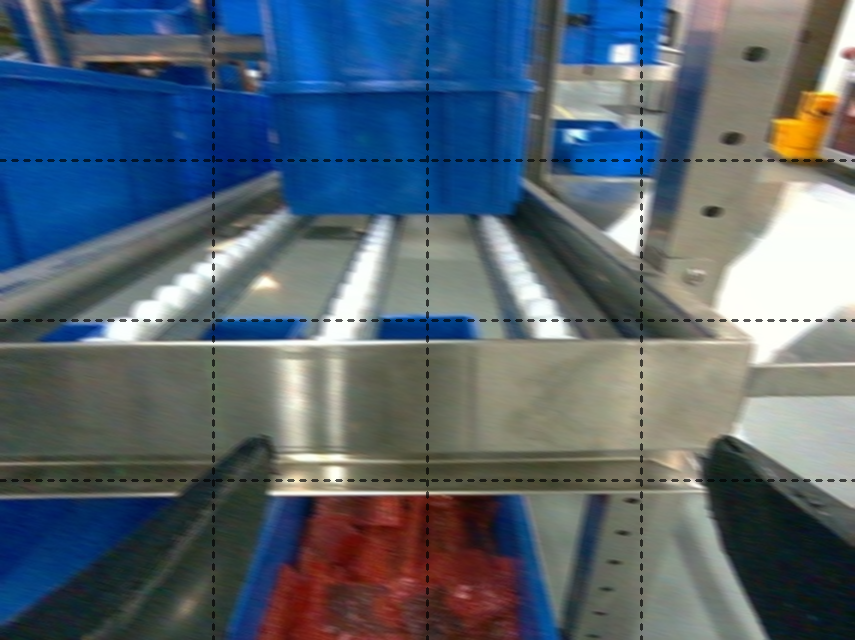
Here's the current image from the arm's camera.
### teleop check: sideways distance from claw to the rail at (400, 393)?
Close to 3.0 cm to the left.

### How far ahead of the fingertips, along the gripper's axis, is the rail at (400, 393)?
The rail at (400, 393) is 15.0 cm ahead.

